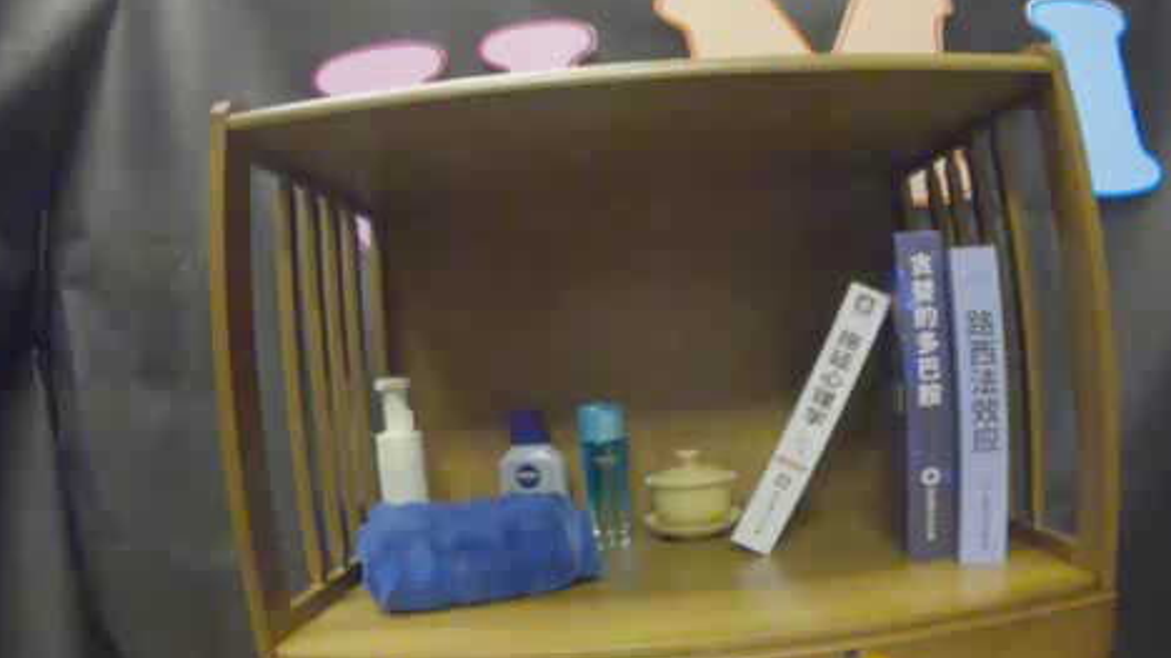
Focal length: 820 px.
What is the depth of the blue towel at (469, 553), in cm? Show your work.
True size ~ 17.0 cm
Opposite edges: (361, 560), (596, 545)
Size in the image = sqrt((596 - 361)**2 + (560 - 545)**2) = 235 px
Distance from the camera = focal length * true size / size in the image = 820 * 17.0 / 235 = 59.3 cm
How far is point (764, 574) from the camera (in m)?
0.587
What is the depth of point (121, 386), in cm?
74.8
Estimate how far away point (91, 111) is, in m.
0.752
